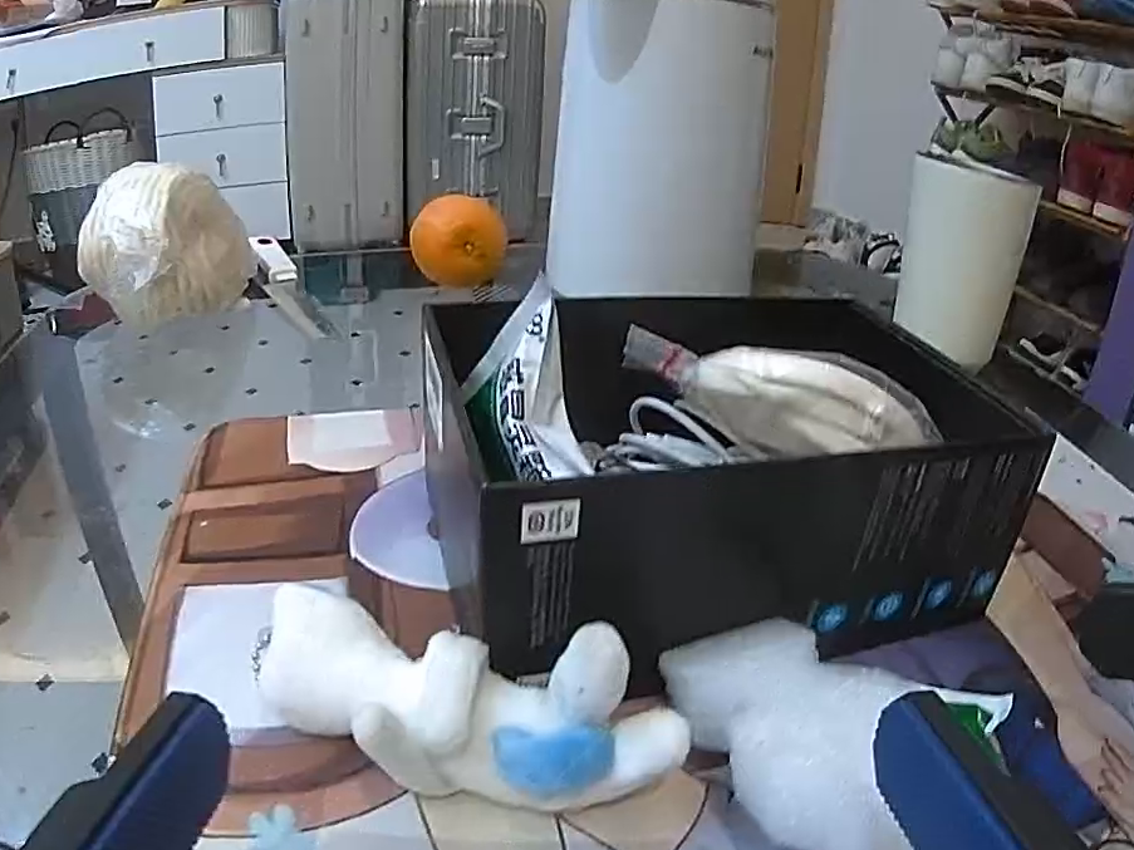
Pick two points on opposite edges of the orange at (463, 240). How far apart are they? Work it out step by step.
Actual size ~ 6.3 cm
Edge pixels: (410, 240), (506, 240)
Apparent size = 506 - 410 = 96 px
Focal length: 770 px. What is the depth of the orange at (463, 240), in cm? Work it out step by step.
Depth = focal length * actual size / apparent size = 770 * 6.3 / 96 = 50.5 cm
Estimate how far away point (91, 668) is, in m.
0.20
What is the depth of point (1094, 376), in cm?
130.6
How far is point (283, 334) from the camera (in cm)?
42.7
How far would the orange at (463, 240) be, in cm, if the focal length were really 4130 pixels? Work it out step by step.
Depth = focal length * actual size / apparent size = 4130 * 6.3 / 96 = 271.0 cm
